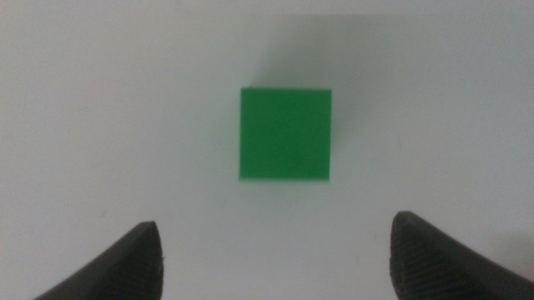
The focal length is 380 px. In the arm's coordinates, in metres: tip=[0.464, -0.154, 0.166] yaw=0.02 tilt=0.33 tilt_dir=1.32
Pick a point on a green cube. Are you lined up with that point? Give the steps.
Green cube: pixel (286, 113)
Going straight down, the gripper lands at: (256, 187)
Offset right in the image ≈ 0.014 m
Offset up in the image ≈ 0.046 m
Image right, in the arm's axes = (cos(yaw), sin(yaw)) = (cos(0.02), sin(0.02)) = (1.000, 0.020)
Image up, in the arm's axes = (-sin(yaw), cos(yaw)) = (-0.020, 1.000)
Move = offset right * image right + offset up * image up = 0.014 * (1.000, 0.020) + 0.046 * (-0.020, 1.000) = (0.013, 0.046) m
New position = tip + move = (0.464, -0.154) + (0.013, 0.046) = (0.477, -0.108) m
Length of the move = sqrt(0.013^2 + 0.046^2) = 0.048 m
Lined up (within 0.02 m)? 0.048 >= 0.02, so no
